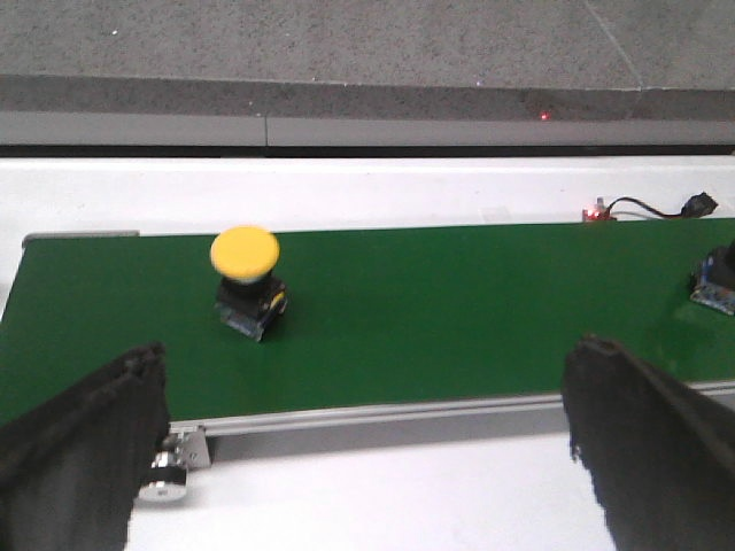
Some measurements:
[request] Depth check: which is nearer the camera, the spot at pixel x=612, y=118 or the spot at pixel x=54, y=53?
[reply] spot at pixel x=54, y=53
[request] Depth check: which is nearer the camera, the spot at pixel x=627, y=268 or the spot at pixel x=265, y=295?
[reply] spot at pixel x=265, y=295
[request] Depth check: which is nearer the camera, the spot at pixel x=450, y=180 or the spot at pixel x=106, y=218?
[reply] spot at pixel x=106, y=218
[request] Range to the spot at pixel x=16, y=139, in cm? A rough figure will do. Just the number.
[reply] 54
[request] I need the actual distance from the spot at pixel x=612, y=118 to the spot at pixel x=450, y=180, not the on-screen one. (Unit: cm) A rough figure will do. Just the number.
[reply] 18
